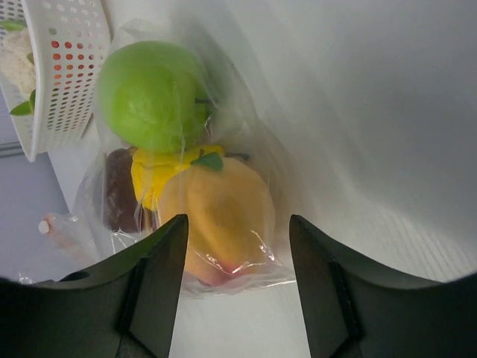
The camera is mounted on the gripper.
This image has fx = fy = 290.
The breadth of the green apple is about 2.7 in.
